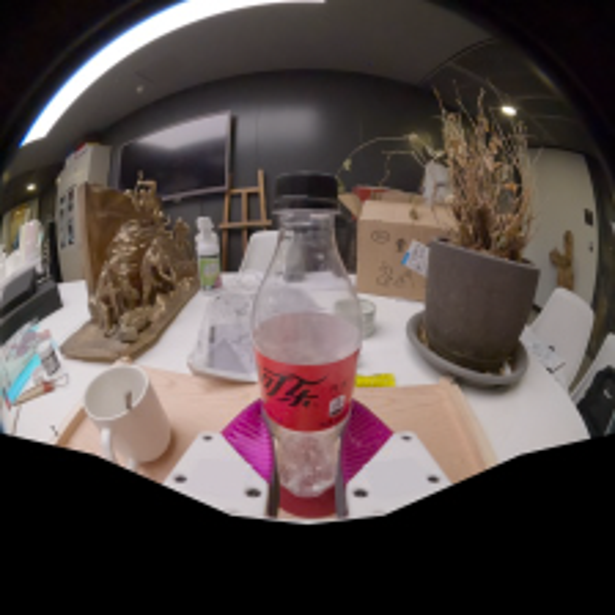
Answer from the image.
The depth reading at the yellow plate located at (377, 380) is 328 mm.
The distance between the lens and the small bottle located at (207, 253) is 623 mm.
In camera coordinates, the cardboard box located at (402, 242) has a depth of 591 mm.
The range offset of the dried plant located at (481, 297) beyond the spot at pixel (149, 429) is 98 mm.
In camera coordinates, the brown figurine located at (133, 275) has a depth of 449 mm.
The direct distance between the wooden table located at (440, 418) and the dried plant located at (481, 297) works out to 172 mm.
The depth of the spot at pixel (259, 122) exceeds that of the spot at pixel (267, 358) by 1706 mm.
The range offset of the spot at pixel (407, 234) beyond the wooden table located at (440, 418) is 325 mm.
